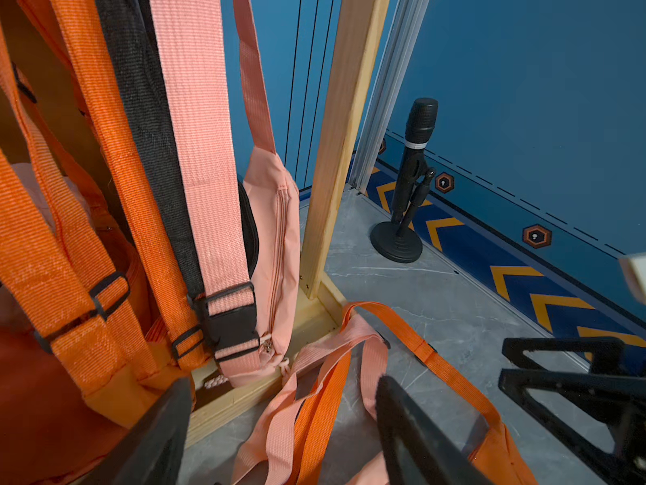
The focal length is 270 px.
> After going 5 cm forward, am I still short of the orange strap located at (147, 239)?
yes
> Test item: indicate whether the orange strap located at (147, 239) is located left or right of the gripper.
left
